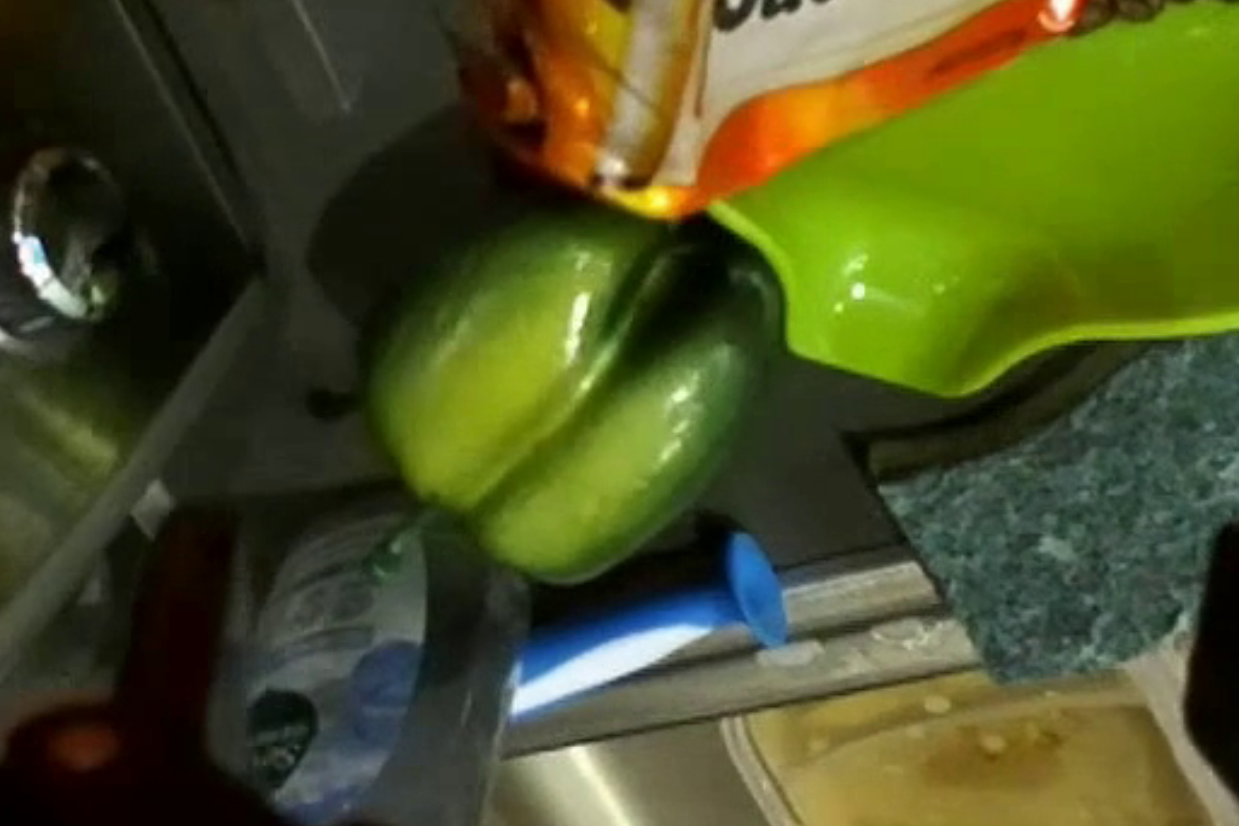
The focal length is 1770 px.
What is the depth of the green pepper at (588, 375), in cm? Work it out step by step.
Real size ≈ 7.0 cm
Edge pixels: (446, 261), (711, 475)
Size in the image = √((711 - 446)² + (475 - 261)²) = 341 px
Distance = focal length · real size / size in the image = 1770 · 7.0 / 341 = 36.3 cm
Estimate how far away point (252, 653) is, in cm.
44.8
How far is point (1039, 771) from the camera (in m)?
0.63
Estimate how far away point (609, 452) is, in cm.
35.6
